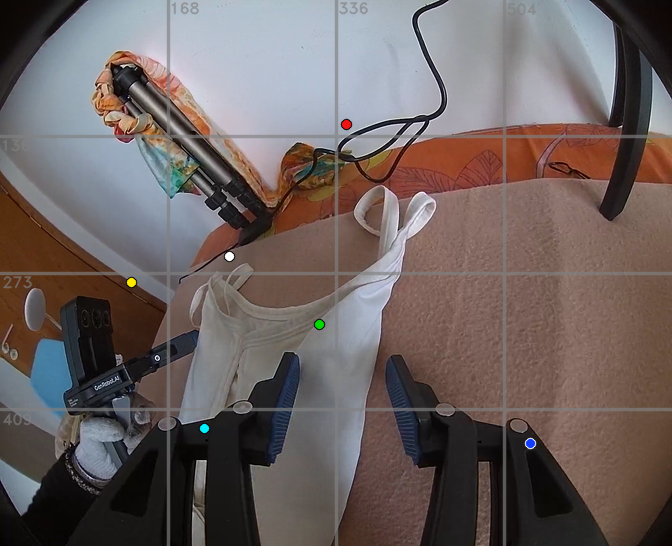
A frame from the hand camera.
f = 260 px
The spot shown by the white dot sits 33.6 centimeters from the camera.
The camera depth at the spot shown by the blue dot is 5.2 centimeters.
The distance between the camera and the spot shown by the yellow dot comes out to 123.6 centimeters.
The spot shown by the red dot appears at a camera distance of 22.4 centimeters.
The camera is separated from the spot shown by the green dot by 12.9 centimeters.
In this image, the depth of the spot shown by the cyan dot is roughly 7.0 centimeters.
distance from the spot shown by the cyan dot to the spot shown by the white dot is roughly 30.2 centimeters
